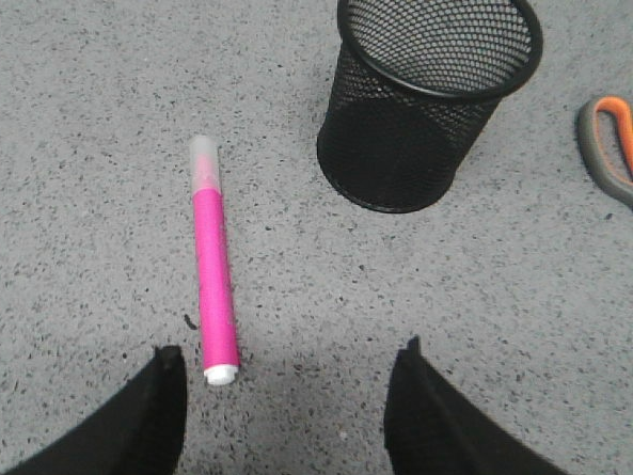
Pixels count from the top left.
Q: As a shutter curtain closes across the frame starting from the right, which is hidden last, the pen at pixel (212, 274) or the scissors at pixel (610, 138)?
A: the pen
Q: With x increasing rightward in the image, would sorting the list [the scissors at pixel (610, 138), the pen at pixel (212, 274)] by ascending x leave it unchanged?
A: no
